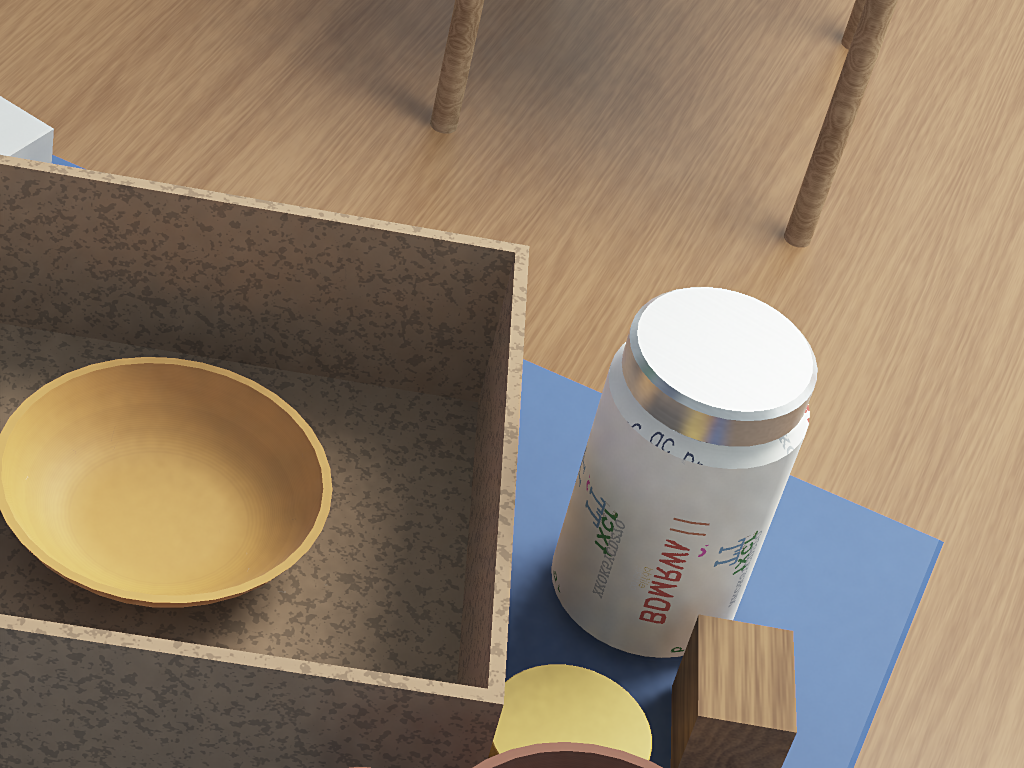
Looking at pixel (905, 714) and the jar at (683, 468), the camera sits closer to the jar at (683, 468).
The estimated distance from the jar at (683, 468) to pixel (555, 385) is 0.160 meters.
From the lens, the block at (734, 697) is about 0.706 meters away.
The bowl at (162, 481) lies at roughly 0.766 meters from the camera.
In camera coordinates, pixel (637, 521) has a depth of 0.714 meters.
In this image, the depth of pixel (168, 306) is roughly 0.803 meters.
